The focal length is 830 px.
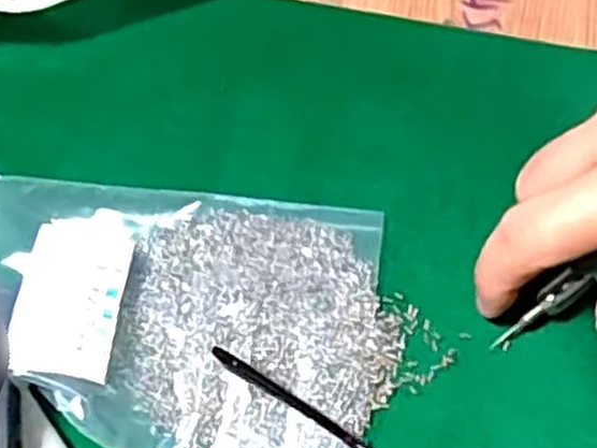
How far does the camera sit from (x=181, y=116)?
0.306m

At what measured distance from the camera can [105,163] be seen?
29.2 cm

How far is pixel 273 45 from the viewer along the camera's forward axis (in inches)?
12.66

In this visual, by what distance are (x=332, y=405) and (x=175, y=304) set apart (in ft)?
0.199

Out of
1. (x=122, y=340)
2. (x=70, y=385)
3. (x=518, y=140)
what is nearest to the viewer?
(x=70, y=385)

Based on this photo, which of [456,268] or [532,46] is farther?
[532,46]

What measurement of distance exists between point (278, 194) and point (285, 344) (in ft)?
0.180

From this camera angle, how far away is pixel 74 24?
33.0cm

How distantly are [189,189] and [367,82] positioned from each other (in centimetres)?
8.0

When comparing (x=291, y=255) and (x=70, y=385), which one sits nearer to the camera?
(x=70, y=385)

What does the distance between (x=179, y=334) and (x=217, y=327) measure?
0.041 feet

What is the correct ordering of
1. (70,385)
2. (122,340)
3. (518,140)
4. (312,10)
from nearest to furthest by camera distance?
(70,385)
(122,340)
(518,140)
(312,10)

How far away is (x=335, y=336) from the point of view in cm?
26.3

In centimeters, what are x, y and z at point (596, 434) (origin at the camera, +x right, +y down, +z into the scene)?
(8.9, 6.3, 24.7)

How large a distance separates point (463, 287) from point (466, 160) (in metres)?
0.049

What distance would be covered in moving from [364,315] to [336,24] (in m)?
0.123

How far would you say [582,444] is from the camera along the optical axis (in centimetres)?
24.6

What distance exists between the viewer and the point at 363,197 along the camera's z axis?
28.9 centimetres

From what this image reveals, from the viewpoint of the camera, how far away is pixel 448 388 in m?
0.256

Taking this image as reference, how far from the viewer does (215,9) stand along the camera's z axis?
0.331m

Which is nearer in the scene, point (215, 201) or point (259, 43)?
point (215, 201)

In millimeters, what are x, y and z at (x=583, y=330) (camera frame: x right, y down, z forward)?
(89, 33, 259)

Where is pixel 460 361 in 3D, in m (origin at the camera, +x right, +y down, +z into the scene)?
(0.051, 0.043, 0.260)
